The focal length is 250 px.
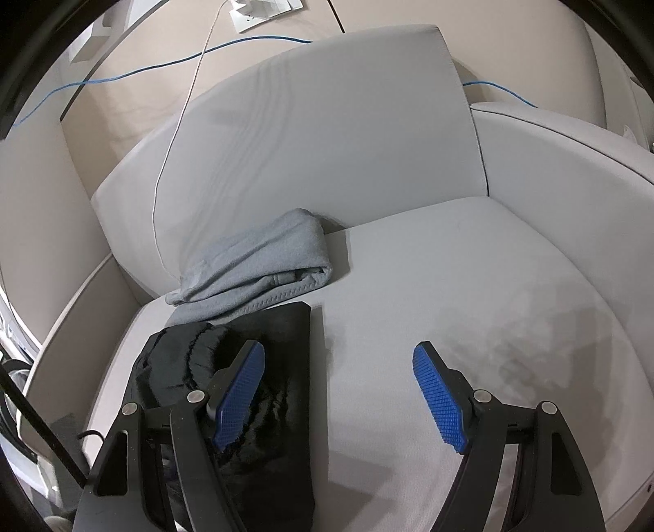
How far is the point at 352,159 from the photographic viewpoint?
399 mm

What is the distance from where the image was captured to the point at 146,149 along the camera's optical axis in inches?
15.19

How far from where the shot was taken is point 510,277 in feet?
0.837

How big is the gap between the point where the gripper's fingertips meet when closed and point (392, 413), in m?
0.116

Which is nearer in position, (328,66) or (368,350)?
(368,350)

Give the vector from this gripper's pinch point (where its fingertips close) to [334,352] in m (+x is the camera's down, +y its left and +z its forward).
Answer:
(0.046, 0.001, 0.135)

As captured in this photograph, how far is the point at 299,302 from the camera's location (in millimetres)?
315

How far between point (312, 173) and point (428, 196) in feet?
0.713

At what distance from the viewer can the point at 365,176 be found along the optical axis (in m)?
0.417

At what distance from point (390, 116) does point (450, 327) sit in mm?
335

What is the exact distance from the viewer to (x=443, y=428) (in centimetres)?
7.3

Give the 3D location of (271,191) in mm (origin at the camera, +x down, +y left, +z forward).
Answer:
(-160, 121, 447)

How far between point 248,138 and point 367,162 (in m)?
0.222

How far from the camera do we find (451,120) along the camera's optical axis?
1.113 ft

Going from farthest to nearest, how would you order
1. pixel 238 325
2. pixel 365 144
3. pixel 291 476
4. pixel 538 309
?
1. pixel 365 144
2. pixel 238 325
3. pixel 538 309
4. pixel 291 476

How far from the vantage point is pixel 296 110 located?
357 millimetres

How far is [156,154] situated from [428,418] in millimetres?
644

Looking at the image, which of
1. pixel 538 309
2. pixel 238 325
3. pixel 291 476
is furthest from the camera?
pixel 238 325

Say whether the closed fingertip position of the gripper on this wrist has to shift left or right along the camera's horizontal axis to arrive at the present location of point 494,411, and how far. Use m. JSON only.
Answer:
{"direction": "right", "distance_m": 0.051}

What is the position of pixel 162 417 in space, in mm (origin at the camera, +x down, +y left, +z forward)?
(50, 61, 62)

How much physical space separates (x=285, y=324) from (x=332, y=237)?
0.219 m

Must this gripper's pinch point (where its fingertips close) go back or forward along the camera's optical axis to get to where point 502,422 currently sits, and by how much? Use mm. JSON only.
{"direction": "back", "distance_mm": 73}

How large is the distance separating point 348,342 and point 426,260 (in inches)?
6.16

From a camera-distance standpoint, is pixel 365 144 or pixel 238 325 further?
pixel 365 144

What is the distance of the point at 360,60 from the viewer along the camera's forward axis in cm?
29.6

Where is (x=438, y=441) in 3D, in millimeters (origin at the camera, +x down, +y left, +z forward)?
(134, -84, 159)

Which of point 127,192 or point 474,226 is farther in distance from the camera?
point 127,192
